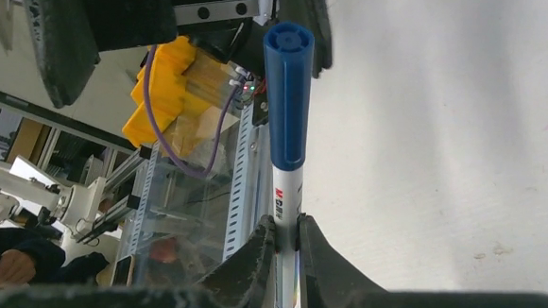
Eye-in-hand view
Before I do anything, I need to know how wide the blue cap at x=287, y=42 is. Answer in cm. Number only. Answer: 1.1
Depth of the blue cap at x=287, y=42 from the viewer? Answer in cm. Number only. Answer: 8.7
